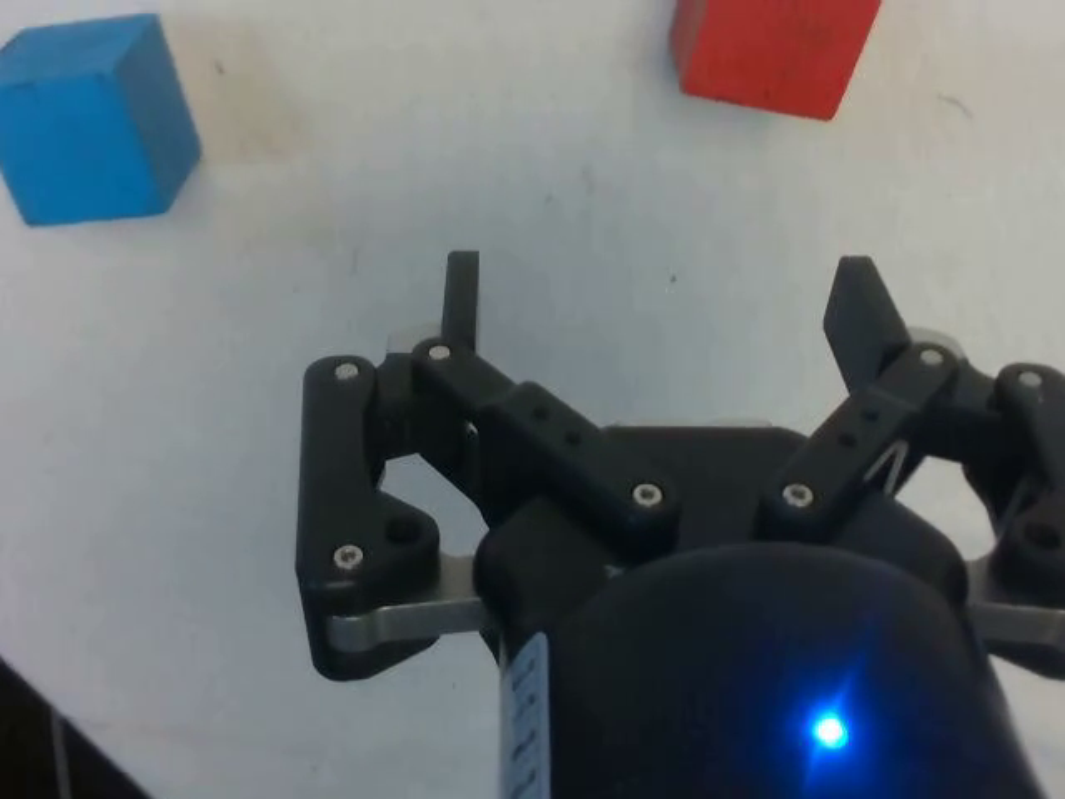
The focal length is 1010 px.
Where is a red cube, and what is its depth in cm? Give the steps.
Location: (772, 49)
Opposite edges: (673, 60), (857, 60)
Apparent size = 857 − 673 = 184 px
Real size ≈ 5.5 cm
Distance from the camera = focal length × real size / apparent size = 1010 × 5.5 / 184 = 30.2 cm
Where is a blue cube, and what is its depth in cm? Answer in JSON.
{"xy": [92, 117], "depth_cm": 31.6}
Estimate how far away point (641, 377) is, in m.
0.440
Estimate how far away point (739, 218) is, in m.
0.390
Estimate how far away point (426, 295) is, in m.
0.415
